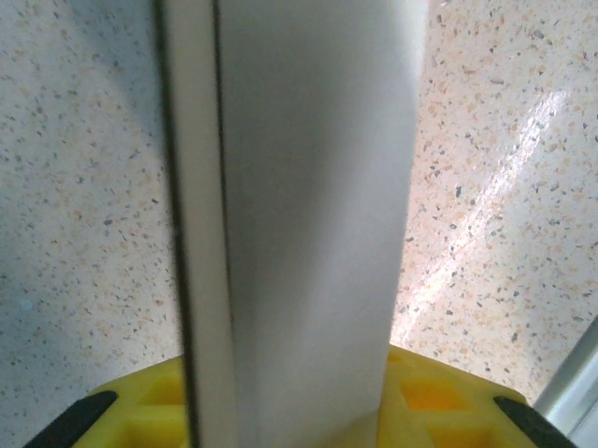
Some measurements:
Query: Let me know the depth of point (x=153, y=272). Roughly is fine.
Result: 200 mm
Query: Please tell me the depth of point (x=37, y=350) as seen from the camera. Roughly is fine.
Result: 213 mm
Query: From this vantage point, how far off is point (x=121, y=372)? Roughly is fine.
Result: 212 mm
Query: Let me know the depth of point (x=543, y=399). Roughly is fine.
Result: 198 mm
Query: Determine the distance from point (x=37, y=350) to point (x=121, y=372). Roughly is fine.
Result: 51 mm
Query: What distance separates point (x=159, y=151) from the camera? Roughly is fine.
Result: 188 mm
Query: Quick one: depth of point (x=582, y=356)? Roughly is fine.
Result: 192 mm
Query: What distance separates point (x=438, y=209) from the camera? Roughly is fine.
Result: 184 mm
